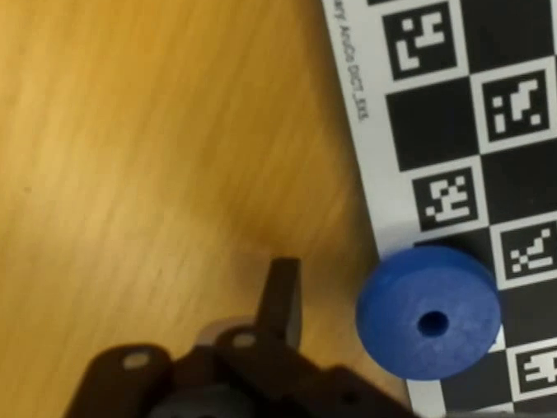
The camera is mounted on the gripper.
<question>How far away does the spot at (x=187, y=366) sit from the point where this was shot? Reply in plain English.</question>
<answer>Roughly 11.7 cm from the viewpoint.</answer>
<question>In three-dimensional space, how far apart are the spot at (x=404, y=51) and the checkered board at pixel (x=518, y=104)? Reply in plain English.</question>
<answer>Straight line: 3.0 cm.</answer>
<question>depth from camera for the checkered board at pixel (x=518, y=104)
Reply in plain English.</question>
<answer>It's 13.7 cm away.</answer>
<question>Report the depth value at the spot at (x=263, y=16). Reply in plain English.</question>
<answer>Its depth is about 13.7 cm.</answer>
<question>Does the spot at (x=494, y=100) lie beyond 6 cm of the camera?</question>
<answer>yes</answer>
